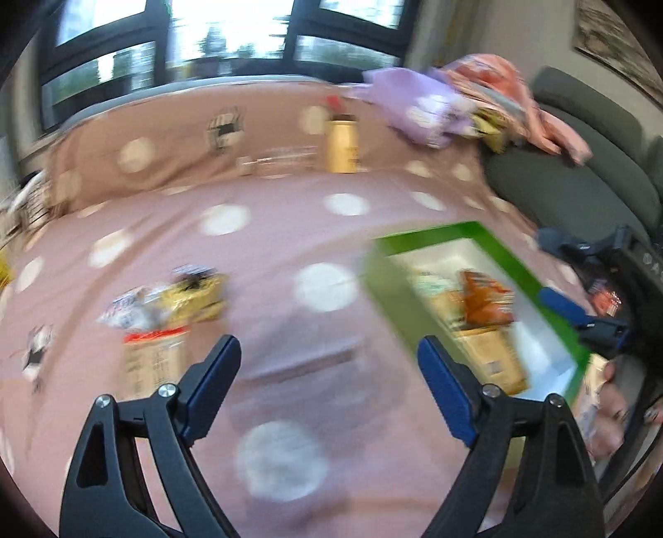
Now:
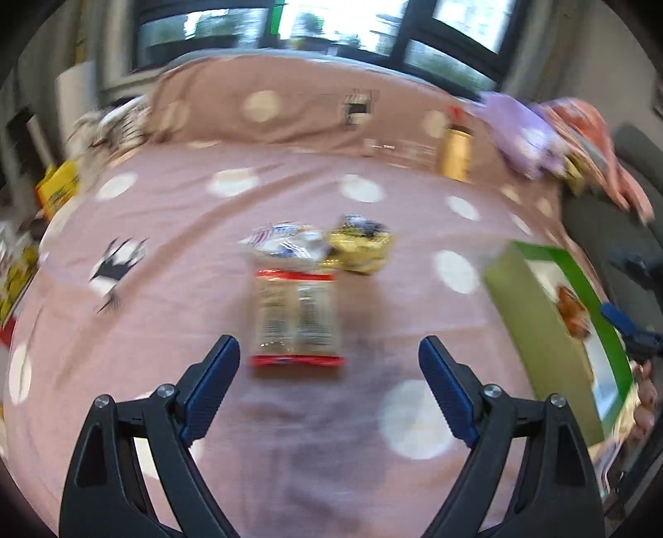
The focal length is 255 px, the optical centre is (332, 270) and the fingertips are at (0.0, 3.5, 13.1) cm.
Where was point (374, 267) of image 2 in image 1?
[216, 312]
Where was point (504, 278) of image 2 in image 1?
[379, 280]
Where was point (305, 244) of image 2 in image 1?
[142, 310]
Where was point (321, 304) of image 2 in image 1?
[171, 360]
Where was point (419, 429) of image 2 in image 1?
[281, 471]
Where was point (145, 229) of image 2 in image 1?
[51, 314]
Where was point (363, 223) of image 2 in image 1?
[187, 275]
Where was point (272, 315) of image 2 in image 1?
[135, 378]
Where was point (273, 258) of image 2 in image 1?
[122, 329]
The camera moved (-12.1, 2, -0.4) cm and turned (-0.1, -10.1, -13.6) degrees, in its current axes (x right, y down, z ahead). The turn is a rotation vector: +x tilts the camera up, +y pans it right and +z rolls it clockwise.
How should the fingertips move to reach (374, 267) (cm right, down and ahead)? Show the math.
In image 1: (216, 312)
Lens distortion: too large to triangulate
Depth ≈ 25.0 cm
Right of the camera = (x - centre x) × depth / focal length = (374 - 332) × 25.0 / 255 = 4.1 cm
Down from the camera = (y - centre y) × depth / focal length = (267 - 270) × 25.0 / 255 = -0.3 cm
From the fingertips = (right, down, depth) - fingertips = (4.1, -0.3, 25.0) - (0.0, 3.5, 13.1) = (4.1, -3.8, 11.9) cm
Between the fingers? no
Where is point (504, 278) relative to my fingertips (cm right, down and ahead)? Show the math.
In image 1: (379, 280)
Lens distortion: too large to triangulate
Depth ≈ 26.5 cm
Right of the camera ≈ 21.4 cm
Down from the camera ≈ 0.9 cm
From the fingertips = (right, down, depth) - fingertips = (21.4, 0.9, 26.5) - (0.0, 3.5, 13.1) = (21.4, -2.6, 13.4) cm
Between the fingers? no
